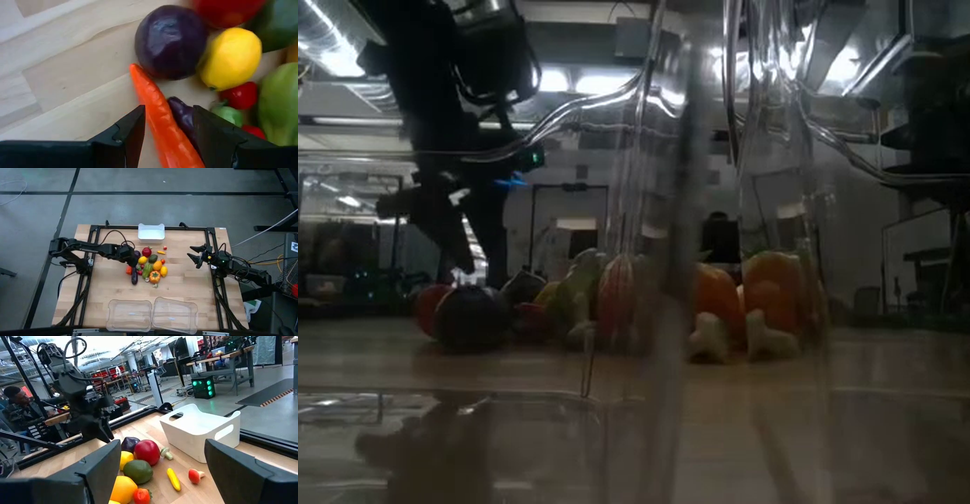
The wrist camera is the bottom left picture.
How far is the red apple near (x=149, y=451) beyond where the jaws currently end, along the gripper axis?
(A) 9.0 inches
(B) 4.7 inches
(A)
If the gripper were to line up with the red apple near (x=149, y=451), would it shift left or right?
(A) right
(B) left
(B)
